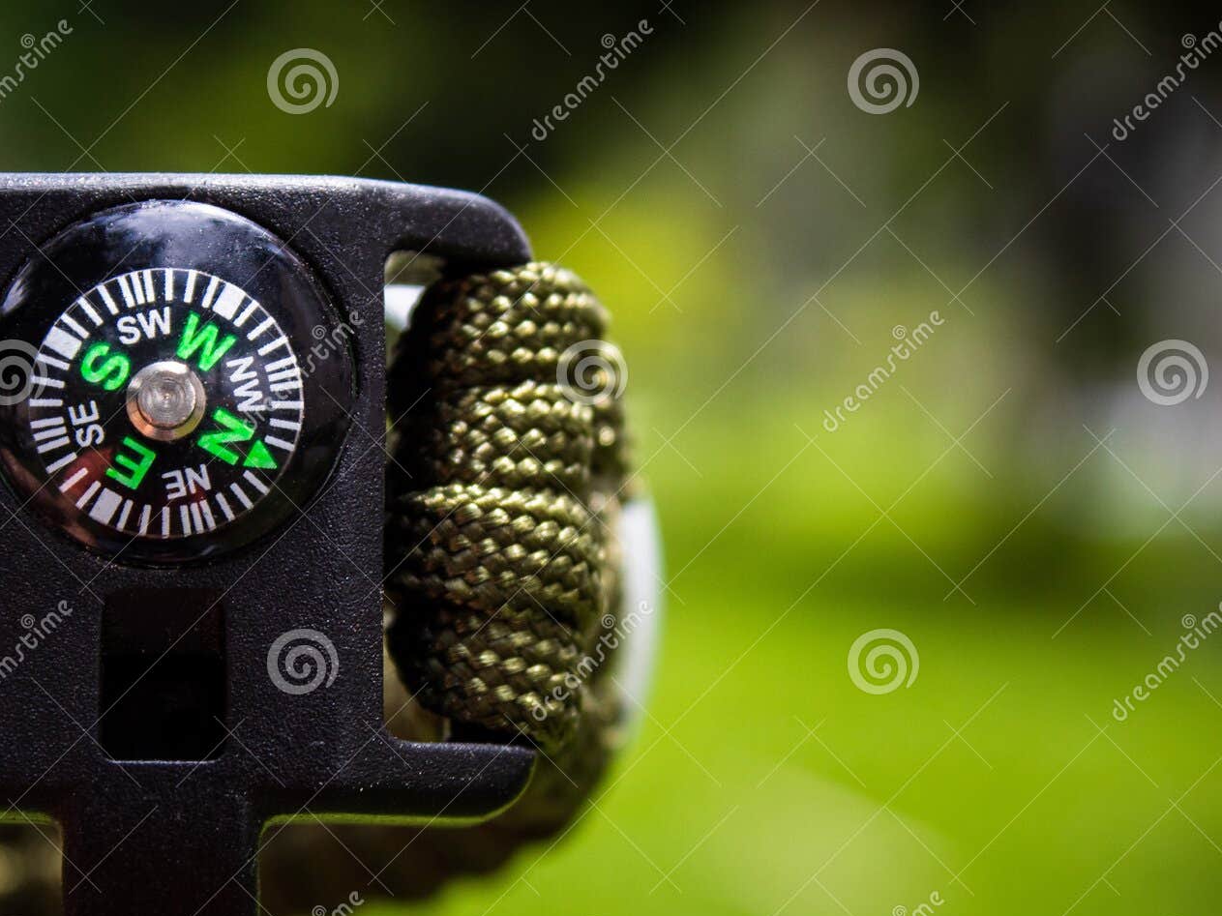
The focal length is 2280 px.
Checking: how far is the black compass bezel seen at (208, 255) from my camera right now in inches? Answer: 4.1 inches.
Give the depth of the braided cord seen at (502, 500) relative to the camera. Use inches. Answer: 4.2 inches.
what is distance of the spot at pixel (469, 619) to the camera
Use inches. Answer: 4.2 inches.
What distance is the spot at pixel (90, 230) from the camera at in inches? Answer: 4.1 inches.
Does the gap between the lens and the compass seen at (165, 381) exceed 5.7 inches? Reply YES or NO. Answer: NO.
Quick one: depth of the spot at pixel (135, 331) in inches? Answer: 4.0 inches.
